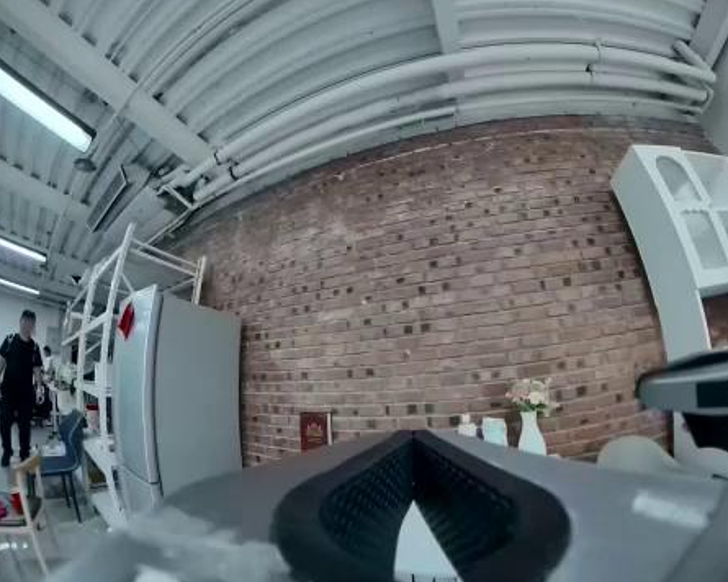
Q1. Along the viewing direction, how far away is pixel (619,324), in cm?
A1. about 67.5 cm

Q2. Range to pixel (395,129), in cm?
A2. about 142.7 cm

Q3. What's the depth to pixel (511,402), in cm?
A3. about 79.4 cm

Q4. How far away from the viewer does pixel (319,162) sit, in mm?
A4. about 1647 mm

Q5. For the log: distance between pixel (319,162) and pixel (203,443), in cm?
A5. about 180.2 cm

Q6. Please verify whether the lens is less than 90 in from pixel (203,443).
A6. yes

